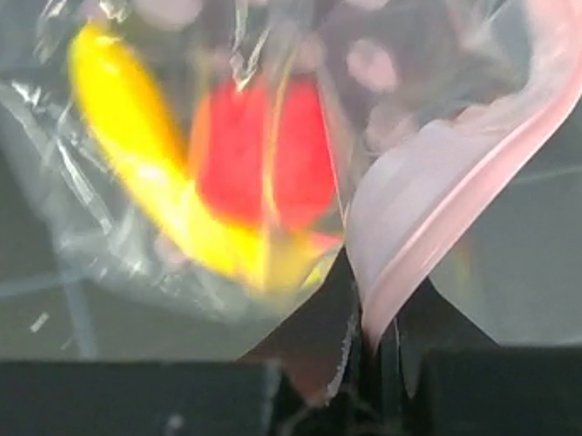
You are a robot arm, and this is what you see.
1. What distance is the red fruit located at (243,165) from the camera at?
approx. 0.304 m
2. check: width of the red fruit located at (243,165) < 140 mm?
yes
